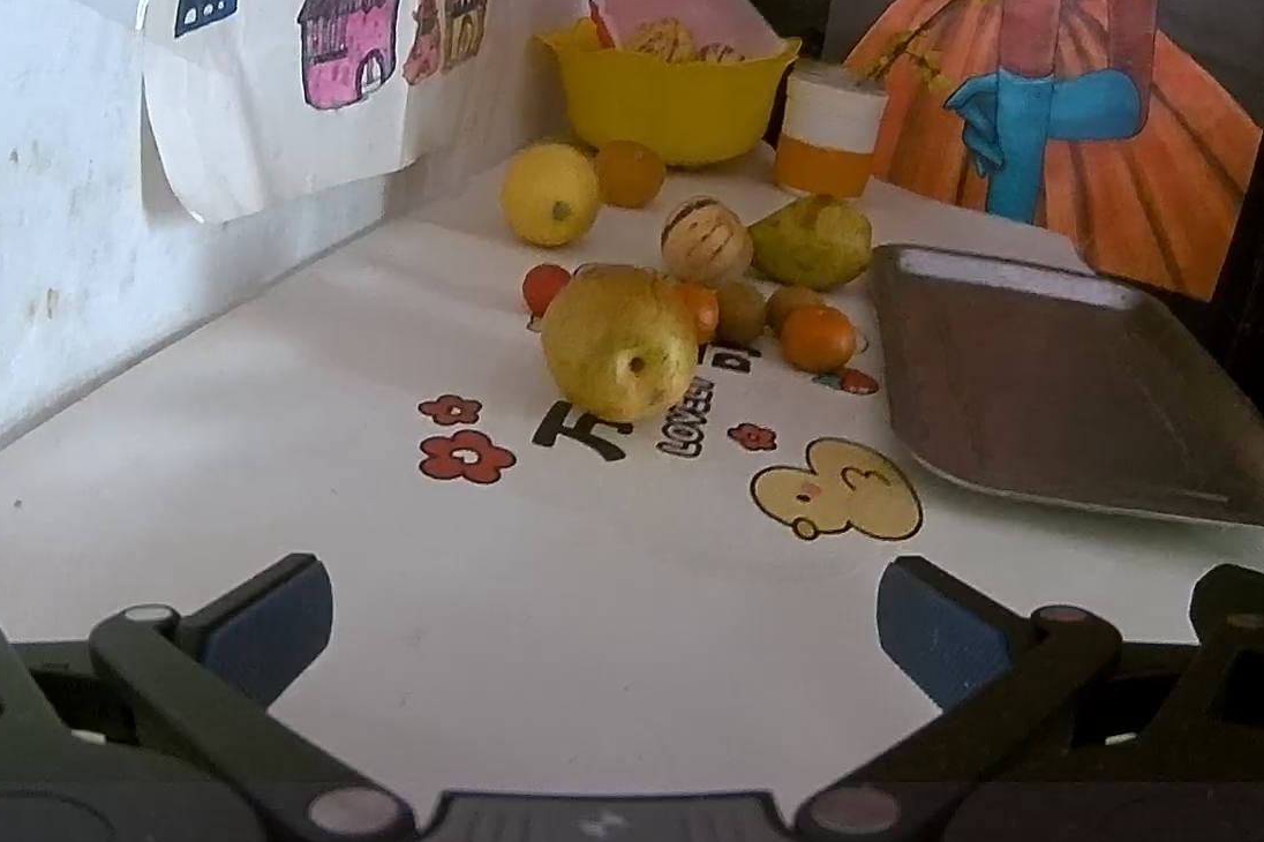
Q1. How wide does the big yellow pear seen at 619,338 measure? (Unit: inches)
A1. 2.0 in.

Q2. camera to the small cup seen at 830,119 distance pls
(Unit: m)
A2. 0.625 m.

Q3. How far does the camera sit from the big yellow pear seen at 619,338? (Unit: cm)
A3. 27.5 cm.

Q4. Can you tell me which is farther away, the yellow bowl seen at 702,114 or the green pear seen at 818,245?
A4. The yellow bowl.

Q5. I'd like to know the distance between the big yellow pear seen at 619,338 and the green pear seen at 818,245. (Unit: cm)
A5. 20.4 cm.

